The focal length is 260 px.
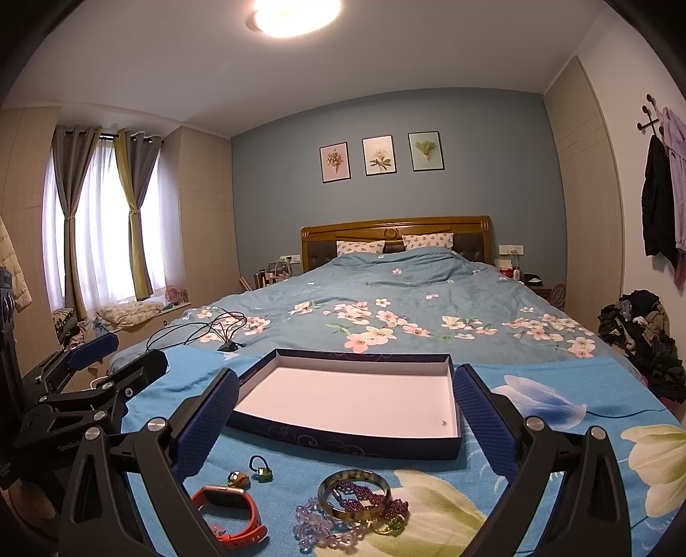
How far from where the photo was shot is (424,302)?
1119 millimetres

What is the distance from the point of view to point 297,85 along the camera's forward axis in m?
1.82

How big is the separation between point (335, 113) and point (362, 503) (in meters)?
2.95

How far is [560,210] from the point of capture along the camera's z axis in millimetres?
1769

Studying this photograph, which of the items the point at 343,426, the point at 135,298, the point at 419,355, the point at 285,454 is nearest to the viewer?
the point at 285,454

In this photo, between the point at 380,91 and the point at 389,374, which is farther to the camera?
the point at 380,91

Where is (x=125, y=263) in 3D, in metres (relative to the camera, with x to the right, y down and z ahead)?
(-2.147, -0.331, 1.904)

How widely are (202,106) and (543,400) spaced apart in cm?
299.4

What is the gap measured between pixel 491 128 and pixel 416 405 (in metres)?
2.63

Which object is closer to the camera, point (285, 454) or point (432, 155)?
point (285, 454)

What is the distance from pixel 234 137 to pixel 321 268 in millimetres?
2246

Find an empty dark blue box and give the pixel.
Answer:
[343, 437]

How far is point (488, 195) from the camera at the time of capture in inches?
78.90

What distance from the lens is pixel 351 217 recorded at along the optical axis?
8.110ft

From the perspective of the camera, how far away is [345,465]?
0.738 ft

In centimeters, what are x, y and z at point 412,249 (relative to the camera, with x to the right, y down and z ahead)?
(56.3, -39.6, 210.8)

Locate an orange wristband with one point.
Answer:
(229, 514)

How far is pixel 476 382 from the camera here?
0.297 feet

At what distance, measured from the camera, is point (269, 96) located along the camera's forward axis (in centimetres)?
193.0

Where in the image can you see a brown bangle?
[355,492]
